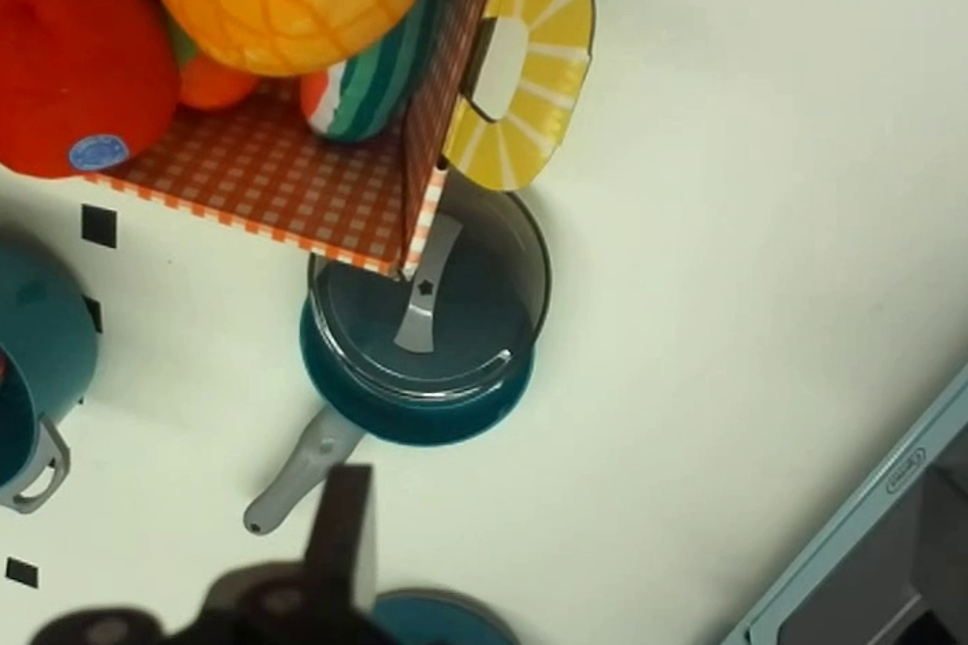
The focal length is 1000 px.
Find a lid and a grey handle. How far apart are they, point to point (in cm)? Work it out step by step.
Lid: pixel (426, 336), depth ≈ 46.2 cm
Grey handle: pixel (329, 438), depth ≈ 51.2 cm
Gap across the image ≈ 7.2 cm
Depth gap = 51.2 - 46.2 = 5.0 cm
Distance = √(gap across the image² + depth gap²) = √(7.2² + 5.0²) = 8.8 cm
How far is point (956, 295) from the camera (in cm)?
46.1
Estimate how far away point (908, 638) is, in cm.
36.4
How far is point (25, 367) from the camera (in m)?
0.45
